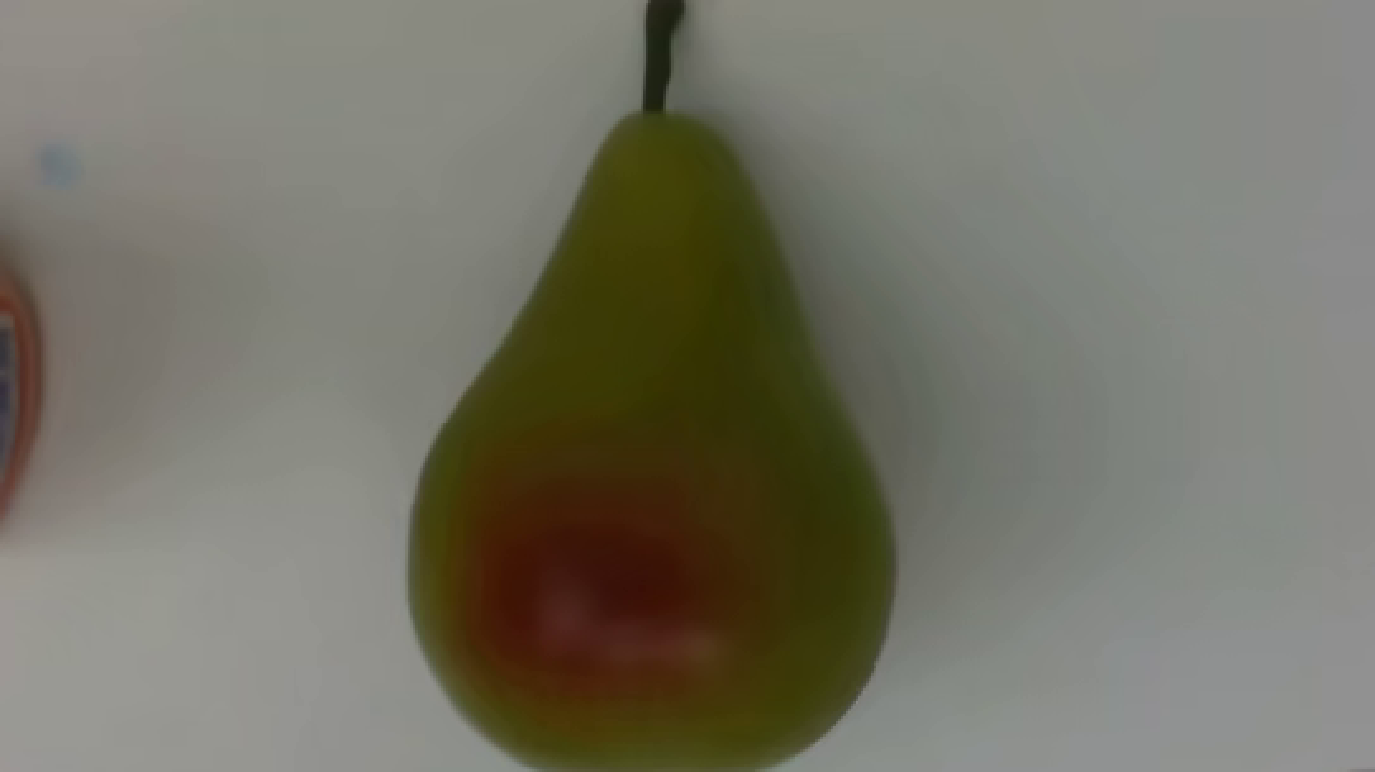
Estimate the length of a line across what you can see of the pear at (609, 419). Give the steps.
True size ~ 6.6 cm
Opposite edges: (416, 498), (815, 336)
Apparent size = sqrt((815 - 416)**2 + (498 - 336)**2) = 431 px
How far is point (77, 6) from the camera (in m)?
0.26
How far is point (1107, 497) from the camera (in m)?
0.26
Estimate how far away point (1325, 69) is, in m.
0.25
